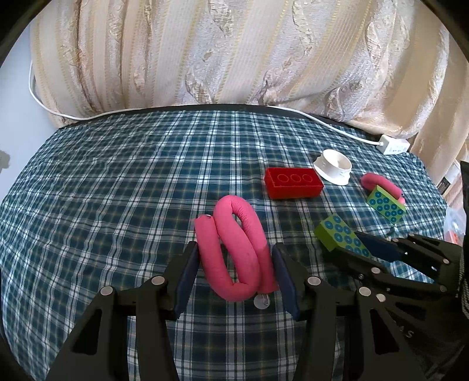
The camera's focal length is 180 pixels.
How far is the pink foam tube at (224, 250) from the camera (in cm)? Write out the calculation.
Actual size ≈ 4.6 cm
Edges: (200, 258), (266, 239)
Size in pixels = √((266 − 200)² + (258 − 239)²) = 69 px
Distance = focal length × actual size / size in pixels = 180 × 4.6 / 69 = 12.0 cm
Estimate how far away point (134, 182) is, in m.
0.20
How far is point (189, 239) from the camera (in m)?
0.16
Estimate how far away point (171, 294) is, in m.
0.07
